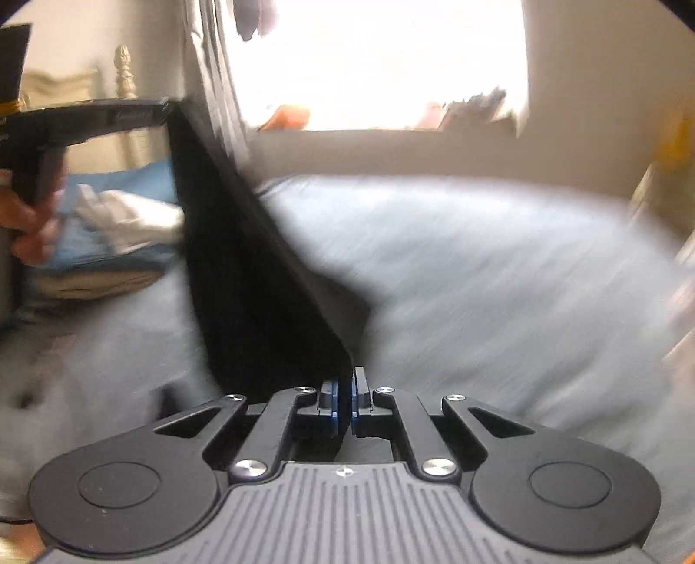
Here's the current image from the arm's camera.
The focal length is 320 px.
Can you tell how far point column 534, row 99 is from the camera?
Roughly 1.039 metres.

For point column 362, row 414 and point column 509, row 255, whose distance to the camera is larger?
Point column 509, row 255.

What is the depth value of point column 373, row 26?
Roughly 1.400 metres.

